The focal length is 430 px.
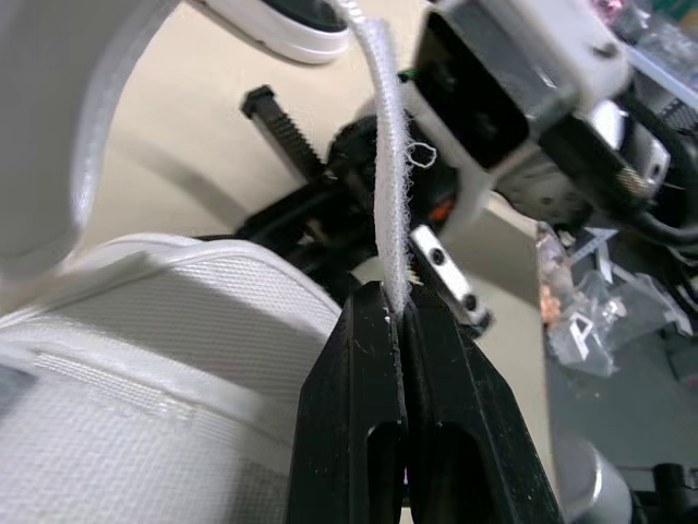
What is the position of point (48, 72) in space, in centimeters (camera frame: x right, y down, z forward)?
(-4.9, -3.1, 6.9)

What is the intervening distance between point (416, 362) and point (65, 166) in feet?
0.233

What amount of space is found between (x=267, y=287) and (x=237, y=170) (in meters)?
0.116

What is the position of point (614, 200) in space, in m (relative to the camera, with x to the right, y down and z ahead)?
(0.063, -0.015, 0.101)

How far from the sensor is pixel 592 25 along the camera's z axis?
0.304ft

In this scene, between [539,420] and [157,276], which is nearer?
[157,276]

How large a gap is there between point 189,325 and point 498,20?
95 mm

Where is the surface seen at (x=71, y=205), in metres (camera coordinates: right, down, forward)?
(-0.054, -0.011, 0.082)

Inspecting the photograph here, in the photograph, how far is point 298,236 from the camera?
131 millimetres

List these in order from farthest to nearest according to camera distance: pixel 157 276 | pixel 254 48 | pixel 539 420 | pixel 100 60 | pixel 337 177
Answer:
pixel 254 48
pixel 539 420
pixel 337 177
pixel 157 276
pixel 100 60

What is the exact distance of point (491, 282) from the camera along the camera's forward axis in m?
0.246

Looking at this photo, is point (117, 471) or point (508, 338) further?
point (508, 338)

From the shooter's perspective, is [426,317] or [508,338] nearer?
[426,317]

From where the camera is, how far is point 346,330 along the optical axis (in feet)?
0.238

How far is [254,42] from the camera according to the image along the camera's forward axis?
0.283m

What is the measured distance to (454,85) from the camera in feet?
0.357

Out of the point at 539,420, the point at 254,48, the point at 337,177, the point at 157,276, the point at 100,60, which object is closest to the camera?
the point at 100,60

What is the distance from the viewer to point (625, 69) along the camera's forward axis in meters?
0.093

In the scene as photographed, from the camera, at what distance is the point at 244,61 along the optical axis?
265 mm

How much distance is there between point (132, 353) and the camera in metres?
0.087

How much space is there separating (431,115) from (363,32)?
5.7 centimetres

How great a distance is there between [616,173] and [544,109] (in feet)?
0.077

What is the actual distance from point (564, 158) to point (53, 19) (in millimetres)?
106
